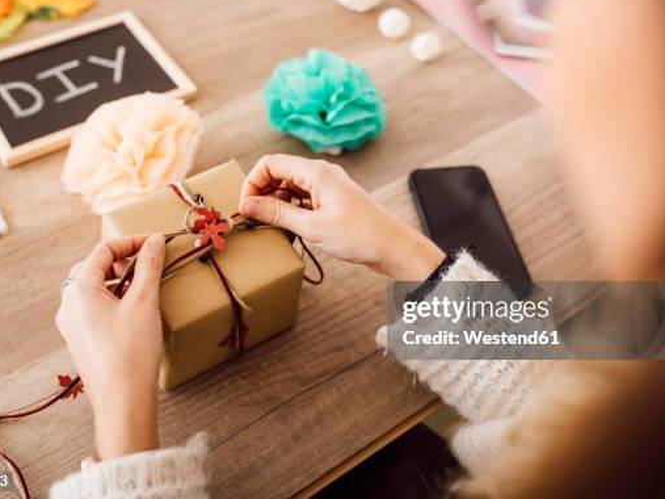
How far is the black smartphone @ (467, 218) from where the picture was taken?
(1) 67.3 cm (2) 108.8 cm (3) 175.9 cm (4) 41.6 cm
(1) 67.3 cm
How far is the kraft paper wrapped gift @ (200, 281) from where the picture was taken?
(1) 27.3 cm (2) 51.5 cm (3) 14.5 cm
(2) 51.5 cm
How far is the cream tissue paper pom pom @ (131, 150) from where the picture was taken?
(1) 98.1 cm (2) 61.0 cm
(2) 61.0 cm
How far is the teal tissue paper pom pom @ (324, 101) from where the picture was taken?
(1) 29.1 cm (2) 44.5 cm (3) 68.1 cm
(3) 68.1 cm
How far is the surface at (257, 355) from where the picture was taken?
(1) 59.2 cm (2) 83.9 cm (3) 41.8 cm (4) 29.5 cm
(1) 59.2 cm
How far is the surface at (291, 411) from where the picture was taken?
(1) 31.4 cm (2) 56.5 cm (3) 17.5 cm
(2) 56.5 cm
